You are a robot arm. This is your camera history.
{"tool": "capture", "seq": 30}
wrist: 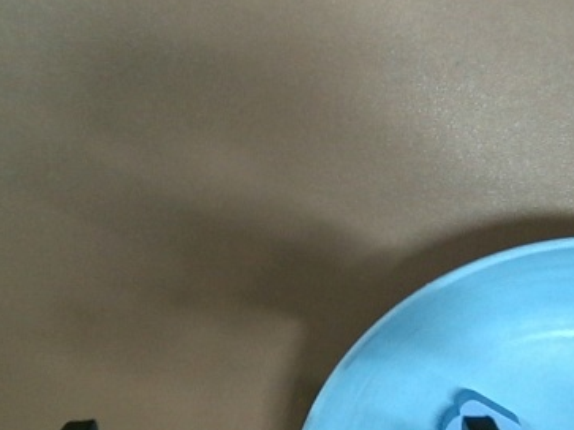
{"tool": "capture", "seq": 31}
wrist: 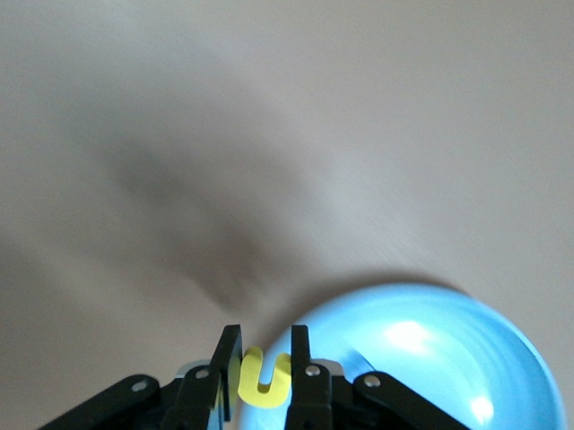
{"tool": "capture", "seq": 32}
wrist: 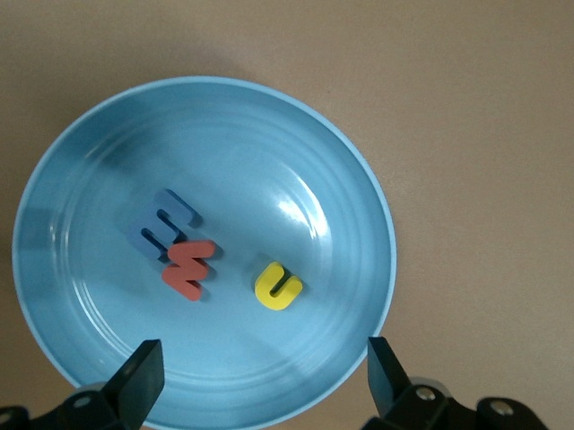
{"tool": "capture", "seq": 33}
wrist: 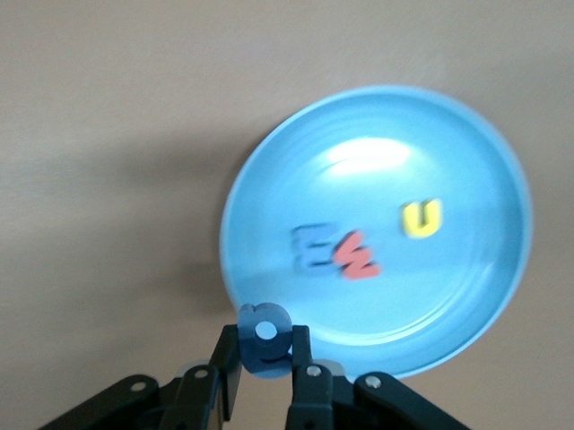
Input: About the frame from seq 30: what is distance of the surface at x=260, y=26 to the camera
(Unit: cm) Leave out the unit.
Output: 20.1
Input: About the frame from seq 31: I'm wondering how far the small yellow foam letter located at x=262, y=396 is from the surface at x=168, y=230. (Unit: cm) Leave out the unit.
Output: 11.7
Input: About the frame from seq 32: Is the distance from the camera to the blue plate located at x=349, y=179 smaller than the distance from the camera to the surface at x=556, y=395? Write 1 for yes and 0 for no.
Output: 1
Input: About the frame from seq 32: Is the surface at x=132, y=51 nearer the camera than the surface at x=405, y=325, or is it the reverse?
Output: surface at x=132, y=51
